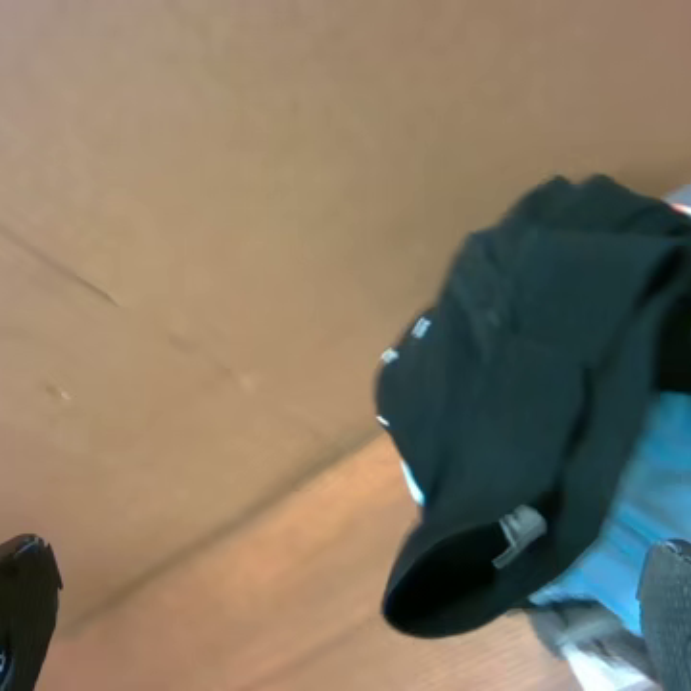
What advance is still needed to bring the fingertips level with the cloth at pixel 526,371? 0.17 metres.
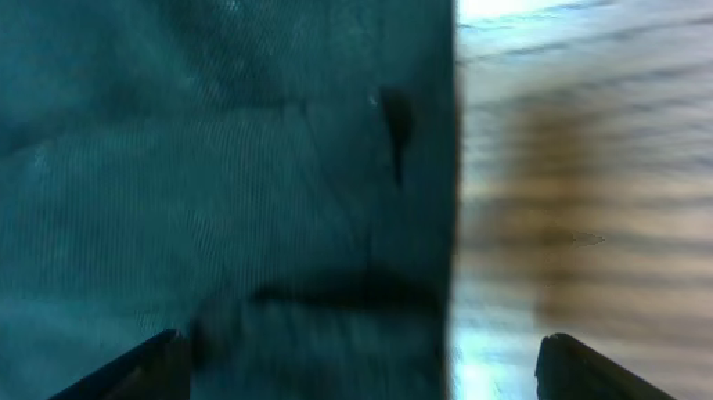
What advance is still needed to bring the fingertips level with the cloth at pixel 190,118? 0.04 metres.
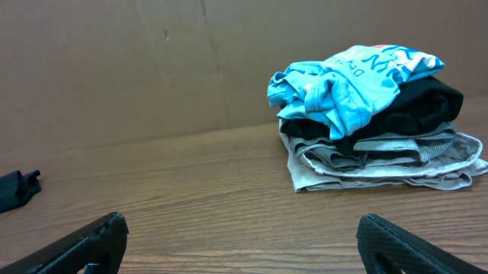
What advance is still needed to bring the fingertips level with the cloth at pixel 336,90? 0.25 metres.
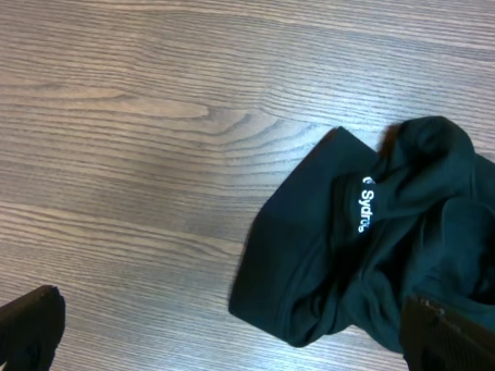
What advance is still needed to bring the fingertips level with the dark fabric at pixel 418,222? 0.17 metres.
